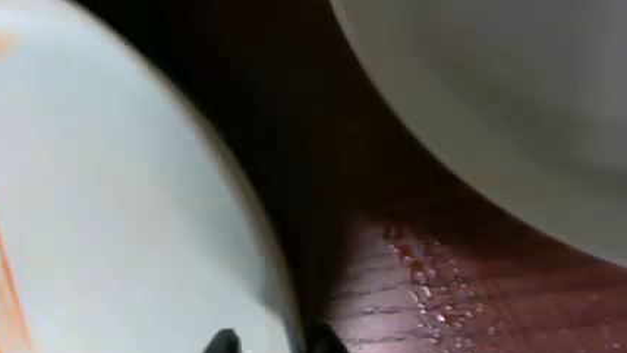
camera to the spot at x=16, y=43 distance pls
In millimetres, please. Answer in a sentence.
The camera is separated from the spot at x=16, y=43 by 113 millimetres.
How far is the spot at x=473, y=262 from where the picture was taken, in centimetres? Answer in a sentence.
The camera sees the spot at x=473, y=262 at a depth of 12.6 centimetres.
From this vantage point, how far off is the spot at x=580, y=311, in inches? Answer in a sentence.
The distance between the lens and the spot at x=580, y=311 is 4.9 inches.
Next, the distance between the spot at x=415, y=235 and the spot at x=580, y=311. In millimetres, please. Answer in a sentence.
The actual distance between the spot at x=415, y=235 and the spot at x=580, y=311 is close to 43 millimetres.
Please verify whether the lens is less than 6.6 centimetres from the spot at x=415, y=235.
No
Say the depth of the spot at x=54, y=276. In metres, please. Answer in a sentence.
In camera coordinates, the spot at x=54, y=276 has a depth of 0.125 metres.
